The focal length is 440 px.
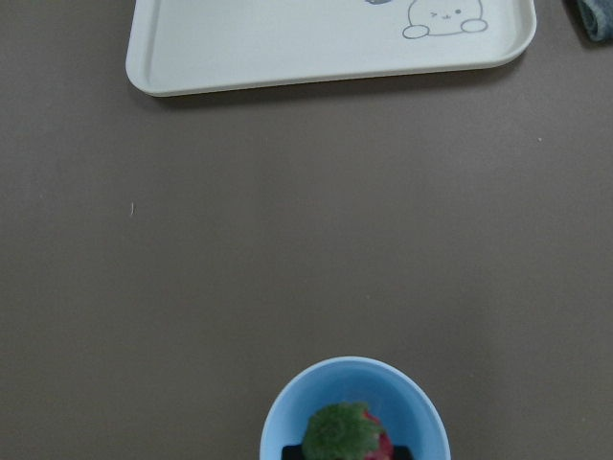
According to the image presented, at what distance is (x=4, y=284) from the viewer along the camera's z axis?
32.4cm

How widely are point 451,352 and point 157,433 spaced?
0.186m

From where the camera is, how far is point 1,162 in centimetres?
35.8

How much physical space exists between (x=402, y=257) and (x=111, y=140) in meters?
0.240

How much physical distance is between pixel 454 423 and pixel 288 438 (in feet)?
0.349

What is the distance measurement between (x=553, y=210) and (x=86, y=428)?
324 millimetres

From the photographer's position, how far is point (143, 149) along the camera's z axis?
0.338 m

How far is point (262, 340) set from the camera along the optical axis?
280mm

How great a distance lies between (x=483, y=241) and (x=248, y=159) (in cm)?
16.8

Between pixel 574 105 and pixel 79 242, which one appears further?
pixel 79 242

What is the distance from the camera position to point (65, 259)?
32.2 centimetres

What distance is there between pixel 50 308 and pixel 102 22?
247 millimetres

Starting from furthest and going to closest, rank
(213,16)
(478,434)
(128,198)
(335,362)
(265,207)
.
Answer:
(213,16) → (128,198) → (265,207) → (478,434) → (335,362)

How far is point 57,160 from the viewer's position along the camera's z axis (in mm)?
349

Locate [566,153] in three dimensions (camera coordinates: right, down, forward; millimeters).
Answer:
(165, -48, 281)

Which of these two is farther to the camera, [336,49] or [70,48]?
[70,48]

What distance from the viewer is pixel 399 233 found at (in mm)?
285

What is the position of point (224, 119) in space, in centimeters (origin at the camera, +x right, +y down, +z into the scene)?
(-6.3, -8.2, 33.4)

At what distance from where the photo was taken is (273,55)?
1.119ft

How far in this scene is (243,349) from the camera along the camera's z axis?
0.919 ft

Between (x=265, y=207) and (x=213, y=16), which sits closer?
(x=265, y=207)

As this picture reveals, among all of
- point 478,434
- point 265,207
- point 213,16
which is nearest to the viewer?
point 478,434

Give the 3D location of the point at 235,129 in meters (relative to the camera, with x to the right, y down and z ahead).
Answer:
(-0.054, -0.073, 0.329)
